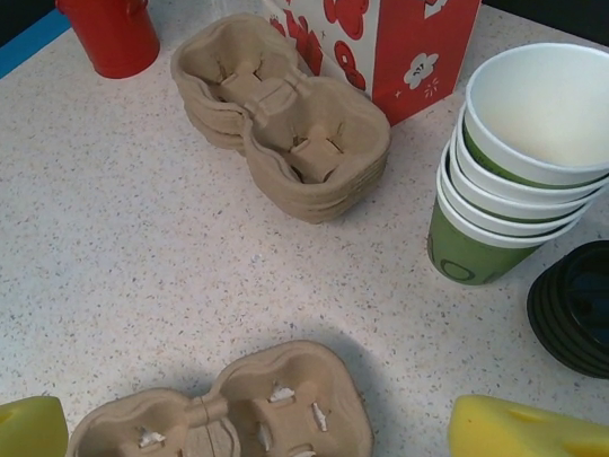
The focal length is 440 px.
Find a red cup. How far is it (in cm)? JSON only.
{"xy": [108, 17], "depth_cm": 48.0}
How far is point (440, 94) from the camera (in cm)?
45.2
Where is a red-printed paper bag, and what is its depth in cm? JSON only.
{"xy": [389, 35], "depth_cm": 35.2}
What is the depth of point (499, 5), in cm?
51.0
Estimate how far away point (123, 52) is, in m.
0.522
